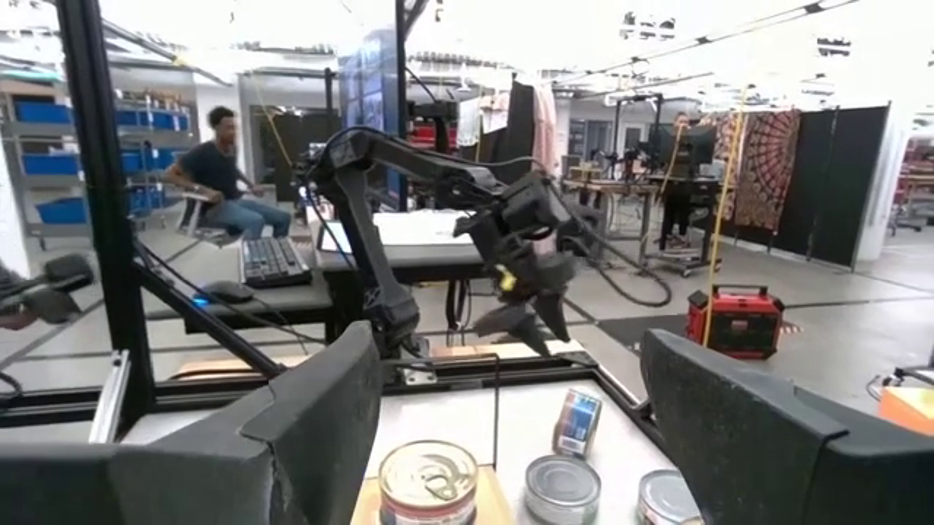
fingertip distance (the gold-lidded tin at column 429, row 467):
14 inches
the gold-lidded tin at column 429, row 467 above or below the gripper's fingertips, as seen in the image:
below
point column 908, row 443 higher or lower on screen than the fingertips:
lower
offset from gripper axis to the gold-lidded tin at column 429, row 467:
2 inches left, 10 inches down
